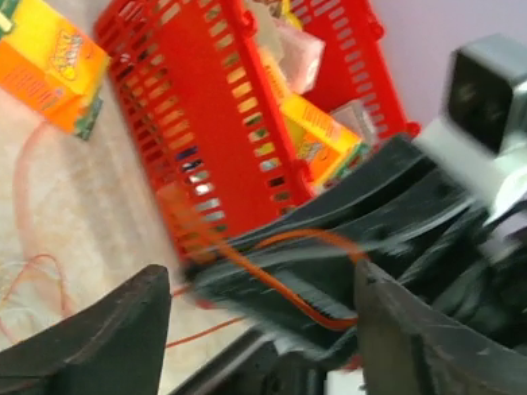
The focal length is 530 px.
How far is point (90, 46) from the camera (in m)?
0.560
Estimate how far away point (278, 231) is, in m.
0.220
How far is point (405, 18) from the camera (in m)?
0.729
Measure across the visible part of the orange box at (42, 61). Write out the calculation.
Actual span ≈ 9.5 cm
Endpoints: (16, 98), (70, 24)
Span in the image = √((70 - 16)² + (98 - 24)²) = 92 px
